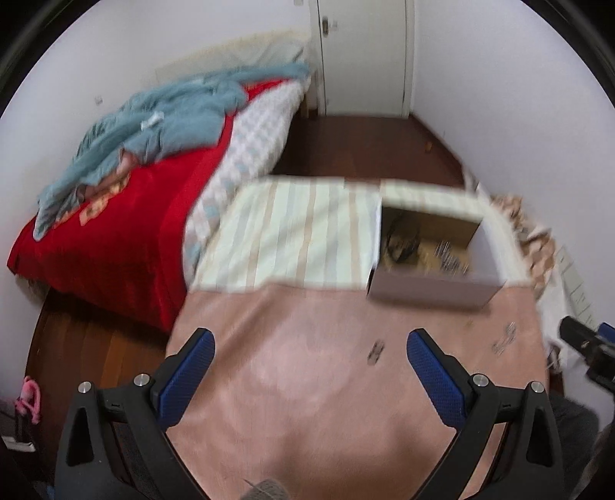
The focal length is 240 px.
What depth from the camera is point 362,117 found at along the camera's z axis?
1.963 m

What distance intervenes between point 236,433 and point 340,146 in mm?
1701

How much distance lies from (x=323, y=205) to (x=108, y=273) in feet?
1.728

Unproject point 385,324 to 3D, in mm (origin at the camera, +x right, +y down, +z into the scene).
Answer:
(97, 81, 283)

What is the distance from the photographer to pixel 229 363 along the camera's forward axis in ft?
0.842

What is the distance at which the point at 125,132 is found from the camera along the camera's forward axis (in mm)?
595

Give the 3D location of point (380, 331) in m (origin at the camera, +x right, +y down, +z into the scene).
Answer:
(0.089, 0.089, 0.278)

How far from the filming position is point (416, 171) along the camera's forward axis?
4.310 ft

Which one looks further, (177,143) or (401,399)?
(177,143)

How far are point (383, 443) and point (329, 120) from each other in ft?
7.465

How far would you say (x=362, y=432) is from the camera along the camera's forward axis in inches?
8.02

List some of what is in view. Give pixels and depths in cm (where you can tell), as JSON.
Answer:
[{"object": "striped cloth", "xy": [292, 234], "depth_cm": 38.2}, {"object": "open cardboard box", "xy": [431, 287], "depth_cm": 25.8}, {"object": "silver chain", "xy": [506, 340]}, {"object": "red blanket", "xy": [115, 230], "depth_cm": 37.5}, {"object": "pink cloth", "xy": [308, 385], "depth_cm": 24.4}]

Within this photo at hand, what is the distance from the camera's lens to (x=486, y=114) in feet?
2.735

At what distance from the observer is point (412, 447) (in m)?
0.183

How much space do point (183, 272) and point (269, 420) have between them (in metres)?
0.284

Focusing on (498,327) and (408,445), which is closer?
(408,445)

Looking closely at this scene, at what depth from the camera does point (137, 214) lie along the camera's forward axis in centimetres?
38.2
